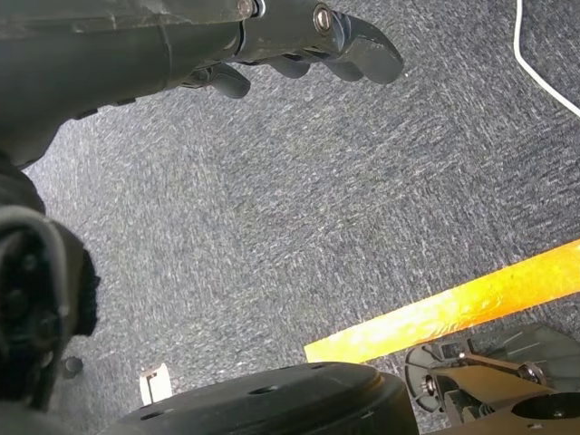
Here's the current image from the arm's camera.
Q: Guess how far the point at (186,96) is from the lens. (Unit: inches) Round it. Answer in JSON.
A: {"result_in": 43}
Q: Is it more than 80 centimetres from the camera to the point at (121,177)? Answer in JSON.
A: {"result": true}
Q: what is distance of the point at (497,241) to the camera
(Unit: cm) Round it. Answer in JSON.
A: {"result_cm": 53}
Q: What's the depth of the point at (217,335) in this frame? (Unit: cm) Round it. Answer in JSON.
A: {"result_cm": 91}
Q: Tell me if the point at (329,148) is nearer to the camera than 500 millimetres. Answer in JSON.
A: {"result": false}
